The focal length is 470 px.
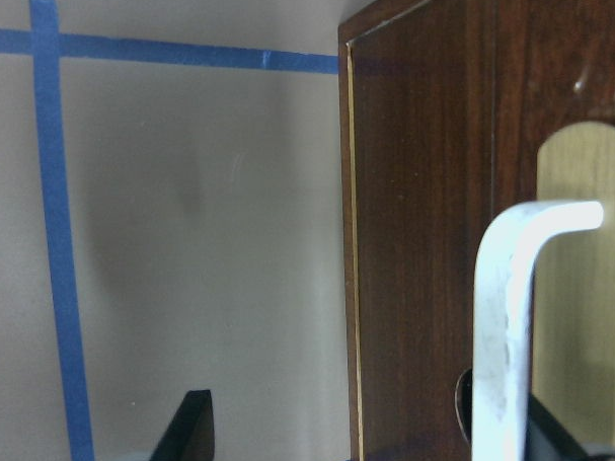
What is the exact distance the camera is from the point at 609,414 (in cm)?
12.3

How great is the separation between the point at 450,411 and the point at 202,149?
16.8 cm

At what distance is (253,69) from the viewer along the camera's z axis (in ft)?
0.799

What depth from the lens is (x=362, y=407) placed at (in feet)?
0.885

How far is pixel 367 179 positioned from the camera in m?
0.244

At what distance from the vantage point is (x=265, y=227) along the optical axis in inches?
10.03

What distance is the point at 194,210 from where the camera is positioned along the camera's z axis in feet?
0.784

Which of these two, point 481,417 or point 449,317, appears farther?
point 449,317

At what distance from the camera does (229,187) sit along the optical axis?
245 millimetres

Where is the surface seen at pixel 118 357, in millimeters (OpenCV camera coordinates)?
(-93, 62, 232)

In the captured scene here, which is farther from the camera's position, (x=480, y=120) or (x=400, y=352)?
(x=400, y=352)

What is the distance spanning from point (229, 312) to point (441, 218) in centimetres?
12.4

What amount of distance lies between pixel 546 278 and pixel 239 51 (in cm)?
18.0

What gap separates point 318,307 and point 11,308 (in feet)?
0.497

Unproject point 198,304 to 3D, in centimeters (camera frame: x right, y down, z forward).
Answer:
(-5.7, 3.8, 24.5)

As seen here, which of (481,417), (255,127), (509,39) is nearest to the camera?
(481,417)

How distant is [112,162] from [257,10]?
0.106 meters

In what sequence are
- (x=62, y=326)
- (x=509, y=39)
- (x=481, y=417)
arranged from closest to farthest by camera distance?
(x=481, y=417) < (x=509, y=39) < (x=62, y=326)

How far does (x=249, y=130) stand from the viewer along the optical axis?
0.246 meters

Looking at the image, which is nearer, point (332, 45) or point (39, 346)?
point (39, 346)

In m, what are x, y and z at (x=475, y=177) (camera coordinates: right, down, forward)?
(0.062, -0.019, 0.172)

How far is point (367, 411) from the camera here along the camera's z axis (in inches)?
10.44

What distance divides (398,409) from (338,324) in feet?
0.202
